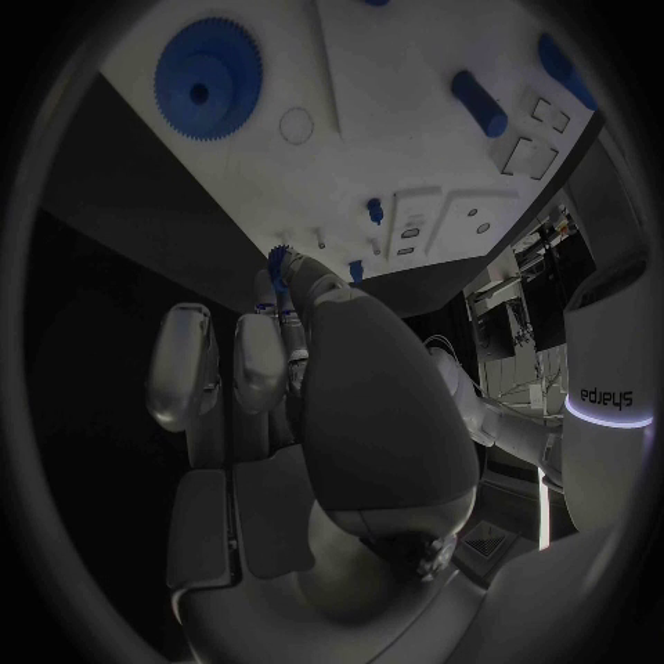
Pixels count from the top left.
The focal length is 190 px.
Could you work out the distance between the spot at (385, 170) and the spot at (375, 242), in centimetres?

9.2 cm.

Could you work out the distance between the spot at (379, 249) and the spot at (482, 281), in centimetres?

140.9 cm.

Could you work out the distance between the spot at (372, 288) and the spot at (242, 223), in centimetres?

27.6 cm.

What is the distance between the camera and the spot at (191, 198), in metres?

0.120 m.

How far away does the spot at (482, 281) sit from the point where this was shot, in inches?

42.8 in.

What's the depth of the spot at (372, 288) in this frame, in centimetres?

37.2 cm.

